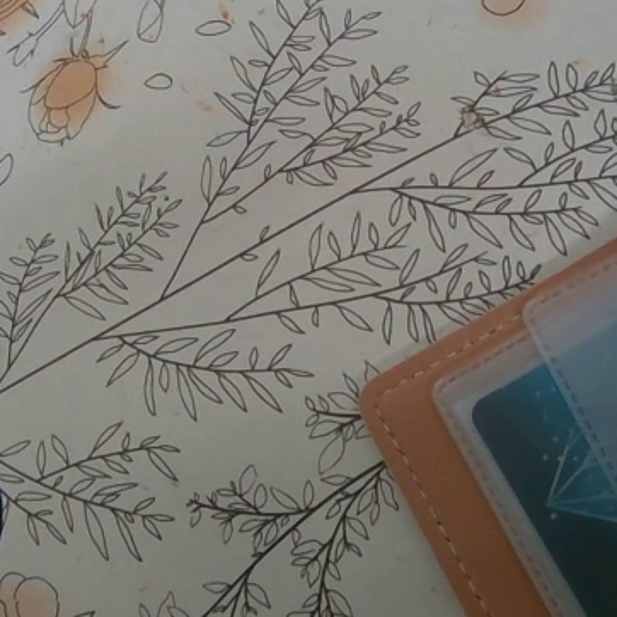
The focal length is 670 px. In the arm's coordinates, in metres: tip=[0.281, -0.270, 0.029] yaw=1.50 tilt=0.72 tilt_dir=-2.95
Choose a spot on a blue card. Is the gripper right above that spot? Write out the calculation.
Blue card: at (529, 432)
Going straight down, the gripper lands at: (347, 463)
Error right in the picture ~ 0.030 m
Error up in the picture ~ 0.005 m
Picture right, in the arm's axes = (cos(yaw), sin(yaw)) = (cos(1.50), sin(1.50)) = (0.071, 0.997)
Picture up, in the arm's axes = (-sin(yaw), cos(yaw)) = (-0.997, 0.071)
Move = error right * picture right + error up * picture up = 0.030 * (0.071, 0.997) + 0.005 * (-0.997, 0.071) = (-0.003, 0.030) m
New position = tip + move = (0.281, -0.270) + (-0.003, 0.030) = (0.278, -0.240) m
Length of the move = sqrt((-0.003)**2 + 0.030**2) = 0.030 m
Lined up (within 0.02 m)? 0.030 >= 0.02, so no
